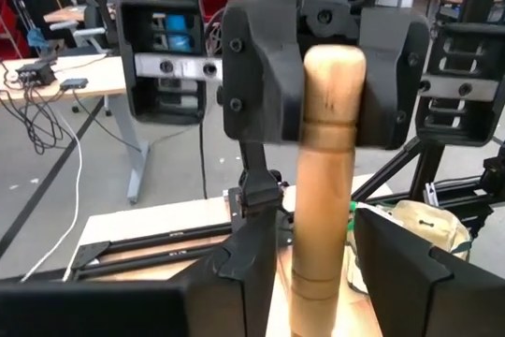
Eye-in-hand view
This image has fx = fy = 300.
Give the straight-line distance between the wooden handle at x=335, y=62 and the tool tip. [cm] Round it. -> 6
